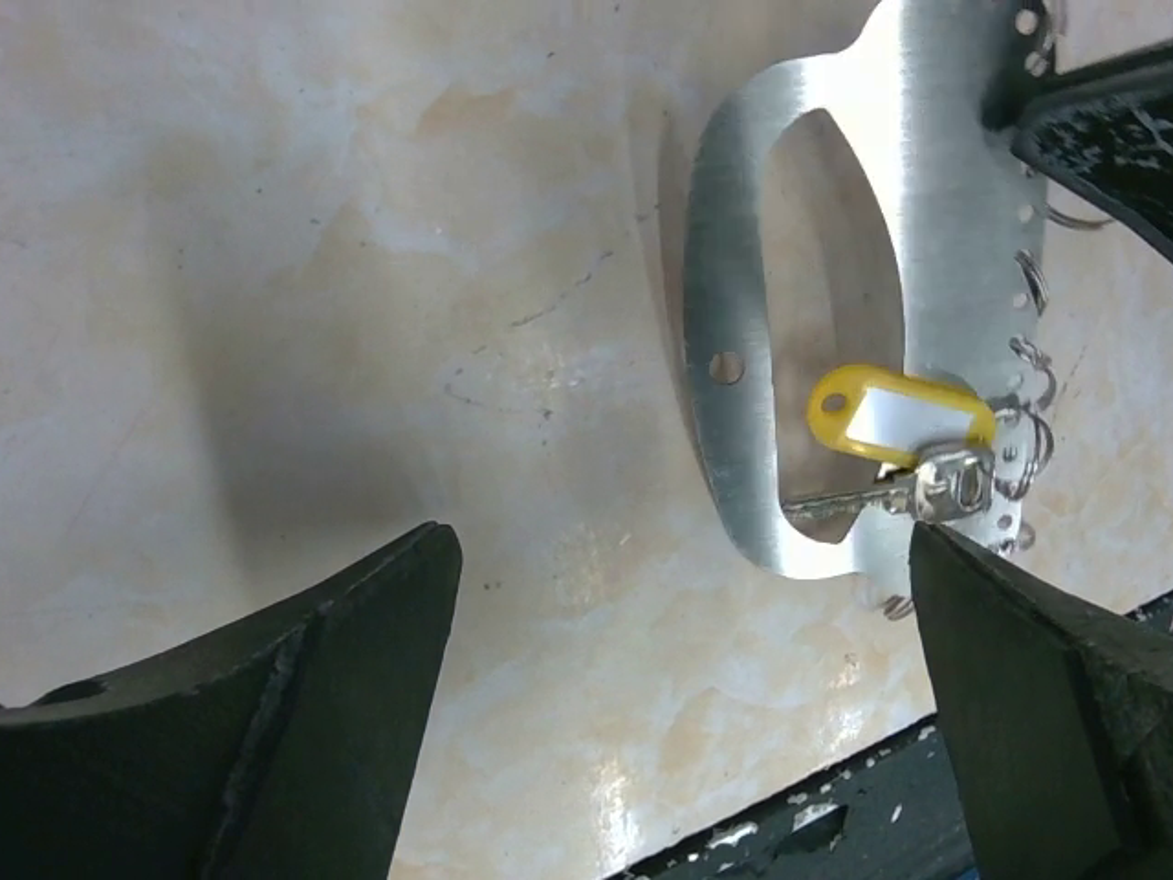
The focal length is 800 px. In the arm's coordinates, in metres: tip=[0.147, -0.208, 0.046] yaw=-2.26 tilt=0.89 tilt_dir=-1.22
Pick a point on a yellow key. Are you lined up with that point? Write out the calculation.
Yellow key: pixel (882, 413)
Where the gripper would land if it went straight down: (598, 508)
Error right in the image ≈ 0.059 m
Error up in the image ≈ 0.020 m
Image right, in the arm's axes = (cos(yaw), sin(yaw)) = (cos(-2.26), sin(-2.26)) = (-0.636, -0.772)
Image up, in the arm's axes = (-sin(yaw), cos(yaw)) = (0.772, -0.636)
Move = error right * image right + error up * image up = 0.059 * (-0.636, -0.772) + 0.020 * (0.772, -0.636) = (-0.022, -0.058) m
Goal = tip + move = (0.147, -0.208) + (-0.022, -0.058) = (0.125, -0.266) m
Length of the move = sqrt((-0.022)^2 + (-0.058)^2) = 0.062 m
Lined up (within 0.02 m)? 0.062 >= 0.02, so no
